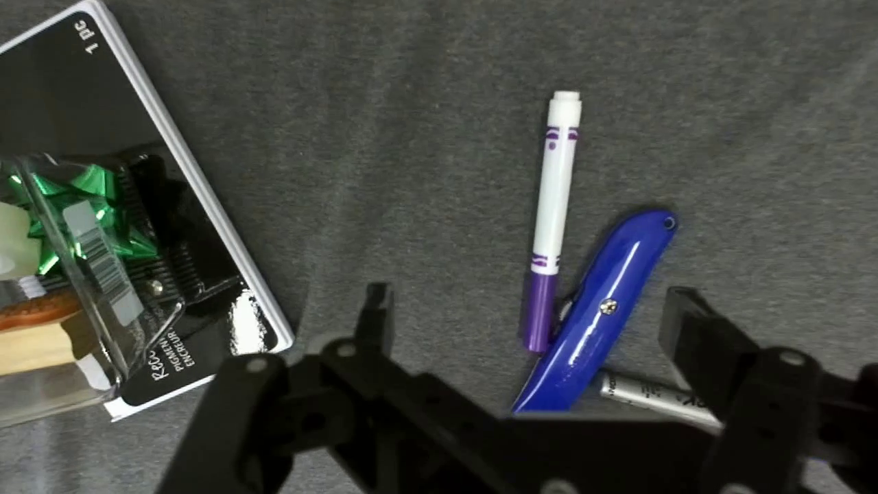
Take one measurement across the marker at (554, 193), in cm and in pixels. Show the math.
Physical size ≈ 13.9 cm
Edges: (537, 351), (566, 91)
Apparent size = sqrt((566 - 537)^2 + (351 - 91)^2) = 262 px
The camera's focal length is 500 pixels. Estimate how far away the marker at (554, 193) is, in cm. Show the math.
Distance = focal length * physical size / apparent size = 500 * 13.9 / 262 = 26.5 cm
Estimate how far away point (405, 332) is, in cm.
29.3
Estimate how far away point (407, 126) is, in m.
0.263
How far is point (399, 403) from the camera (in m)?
0.089
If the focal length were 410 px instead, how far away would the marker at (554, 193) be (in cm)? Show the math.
Distance = focal length * physical size / apparent size = 410 * 13.9 / 262 = 21.8 cm
